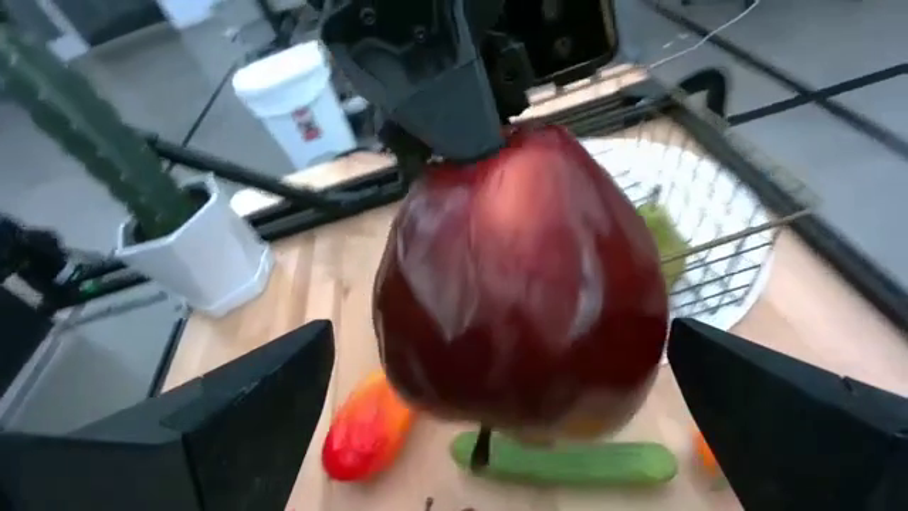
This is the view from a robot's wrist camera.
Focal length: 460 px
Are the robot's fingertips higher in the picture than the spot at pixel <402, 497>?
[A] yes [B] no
A

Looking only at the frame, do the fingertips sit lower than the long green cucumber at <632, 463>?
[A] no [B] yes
A

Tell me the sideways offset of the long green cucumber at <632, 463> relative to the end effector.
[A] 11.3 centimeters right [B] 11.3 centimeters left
A

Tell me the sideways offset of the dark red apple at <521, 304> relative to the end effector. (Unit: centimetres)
0.4 centimeters right.

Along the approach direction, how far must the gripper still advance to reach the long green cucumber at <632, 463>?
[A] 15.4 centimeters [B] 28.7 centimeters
A

